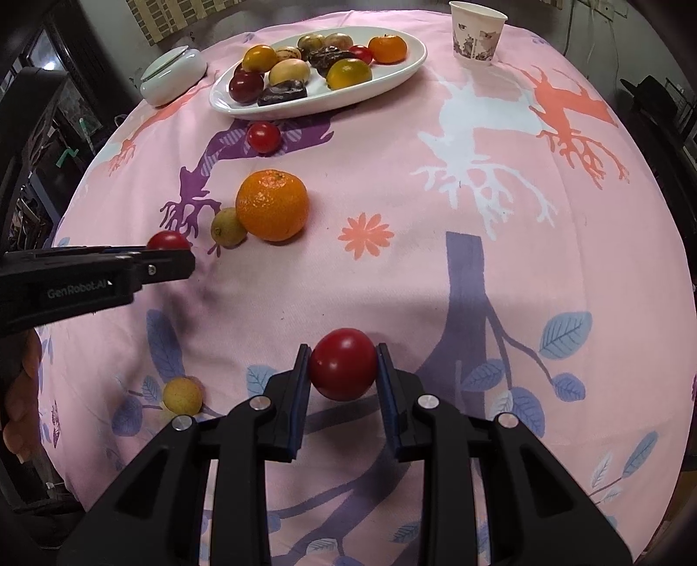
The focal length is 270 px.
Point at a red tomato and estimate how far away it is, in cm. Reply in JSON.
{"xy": [342, 368], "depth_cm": 10.1}
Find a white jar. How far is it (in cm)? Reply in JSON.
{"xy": [170, 87], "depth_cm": 29.8}
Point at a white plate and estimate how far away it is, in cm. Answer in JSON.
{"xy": [320, 99], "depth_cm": 17.6}
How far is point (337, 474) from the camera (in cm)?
11.8
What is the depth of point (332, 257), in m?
0.163
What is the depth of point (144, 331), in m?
0.169
